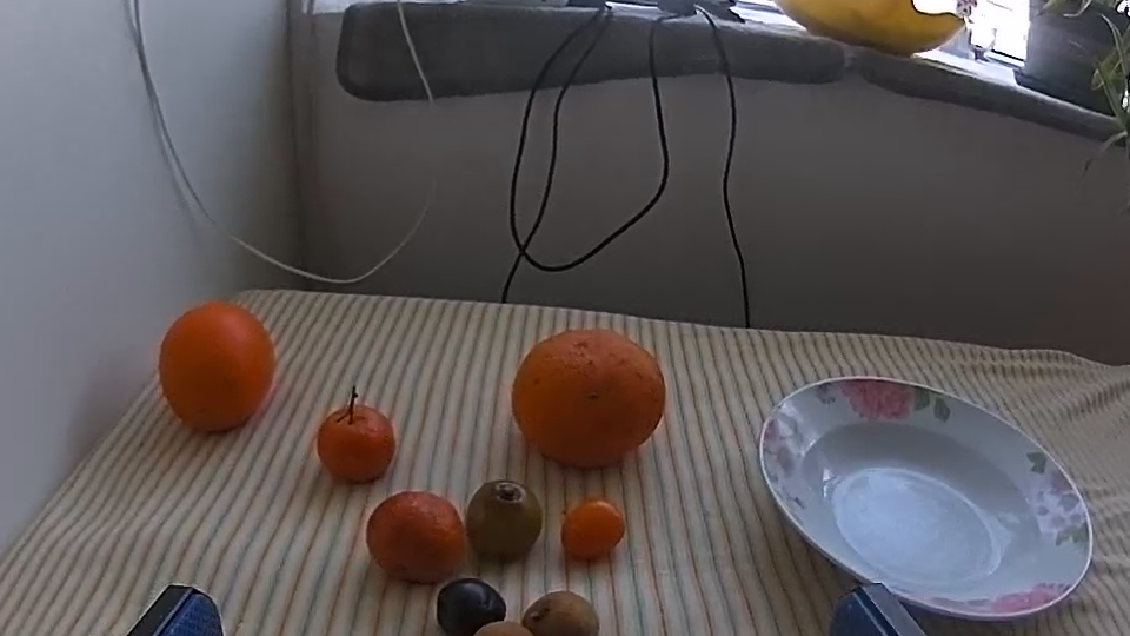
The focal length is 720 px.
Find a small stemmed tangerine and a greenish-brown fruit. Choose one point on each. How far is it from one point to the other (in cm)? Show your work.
Small stemmed tangerine: pixel (357, 443), depth ≈ 33.0 cm
Greenish-brown fruit: pixel (504, 519), depth ≈ 29.6 cm
Offset in the image plane ≈ 7.5 cm
Depth offset = 33.0 − 29.6 = 3.4 cm
Straight-line distance = √(offset in the image plane² + depth offset²) = √(7.5² + 3.4²) = 8.2 cm
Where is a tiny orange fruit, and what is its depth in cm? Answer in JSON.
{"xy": [592, 529], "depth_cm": 30.0}
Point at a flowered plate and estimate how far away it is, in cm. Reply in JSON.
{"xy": [1049, 505], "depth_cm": 29.3}
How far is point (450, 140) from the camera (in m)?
0.575
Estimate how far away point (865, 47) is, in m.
0.519
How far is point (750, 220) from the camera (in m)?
0.588
